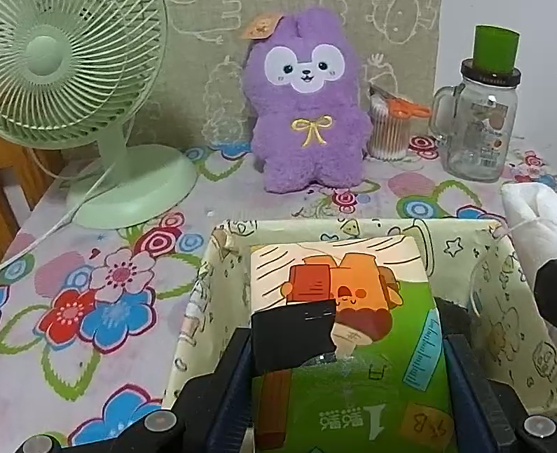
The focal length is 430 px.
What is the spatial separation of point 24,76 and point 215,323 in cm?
26.5

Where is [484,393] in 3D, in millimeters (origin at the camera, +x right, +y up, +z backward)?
(44, -37, -81)

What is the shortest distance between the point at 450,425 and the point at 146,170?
48.5cm

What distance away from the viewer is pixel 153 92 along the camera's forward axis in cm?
56.0

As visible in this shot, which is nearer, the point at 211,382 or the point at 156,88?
the point at 211,382

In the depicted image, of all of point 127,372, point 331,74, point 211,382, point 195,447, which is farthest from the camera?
point 331,74

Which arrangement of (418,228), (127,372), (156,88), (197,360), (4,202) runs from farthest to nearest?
(4,202)
(156,88)
(127,372)
(418,228)
(197,360)

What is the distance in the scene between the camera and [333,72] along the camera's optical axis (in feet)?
1.508

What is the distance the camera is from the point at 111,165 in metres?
0.478

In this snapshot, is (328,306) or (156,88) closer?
(328,306)

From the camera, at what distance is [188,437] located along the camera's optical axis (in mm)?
73

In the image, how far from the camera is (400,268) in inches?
4.65

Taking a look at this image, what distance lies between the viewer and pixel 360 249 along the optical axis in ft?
0.401

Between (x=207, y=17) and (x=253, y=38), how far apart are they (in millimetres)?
85

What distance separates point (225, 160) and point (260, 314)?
47.1cm

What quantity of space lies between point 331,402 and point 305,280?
0.113ft

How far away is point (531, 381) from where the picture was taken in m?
0.192

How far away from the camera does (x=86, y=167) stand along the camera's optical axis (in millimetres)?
540

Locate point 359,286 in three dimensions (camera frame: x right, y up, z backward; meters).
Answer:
(0.022, -0.016, -0.114)

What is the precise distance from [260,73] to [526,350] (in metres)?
0.394

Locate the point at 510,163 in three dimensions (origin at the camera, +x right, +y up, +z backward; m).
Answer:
(0.312, 0.087, -0.520)

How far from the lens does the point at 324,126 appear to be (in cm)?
45.8

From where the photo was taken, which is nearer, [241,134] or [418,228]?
[418,228]
